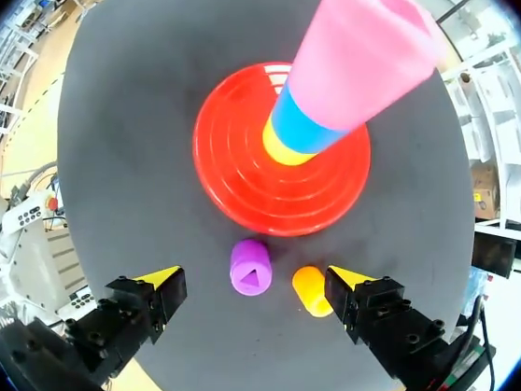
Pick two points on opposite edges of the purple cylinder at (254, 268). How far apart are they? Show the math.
Real size ≈ 3.1 cm
Endpoints: (230, 268), (272, 268)
Size in the image = 272 - 230 = 42 px
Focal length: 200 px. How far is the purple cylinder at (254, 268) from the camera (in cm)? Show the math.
Distance from the camera = focal length * real size / size in the image = 200 * 3.1 / 42 = 14.8 cm
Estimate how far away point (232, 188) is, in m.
0.161
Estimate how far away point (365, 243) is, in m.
0.198
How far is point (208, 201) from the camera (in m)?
0.184
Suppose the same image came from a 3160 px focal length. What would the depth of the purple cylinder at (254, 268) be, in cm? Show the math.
Distance from the camera = focal length * real size / size in the image = 3160 * 3.1 / 42 = 233.2 cm
